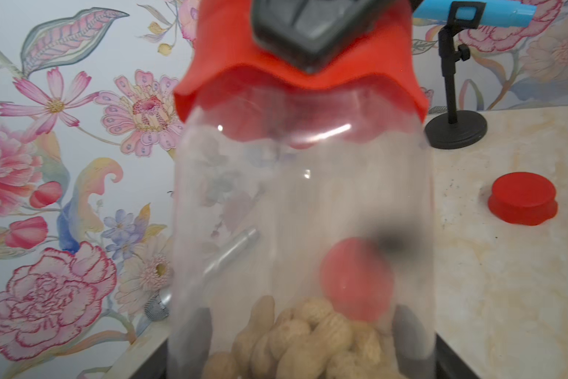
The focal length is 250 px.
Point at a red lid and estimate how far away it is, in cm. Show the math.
Position in the image: (522, 200)
Opposite edges: (520, 223), (526, 172)
Span in the image = sqrt((526 - 520)^2 + (223 - 172)^2) = 51 px
Real span ≈ 7.0 cm
Distance = focal length * real span / span in the image = 250 * 7.0 / 51 = 34.3 cm
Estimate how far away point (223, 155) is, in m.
0.09
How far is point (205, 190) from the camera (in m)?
0.10
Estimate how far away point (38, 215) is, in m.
0.35
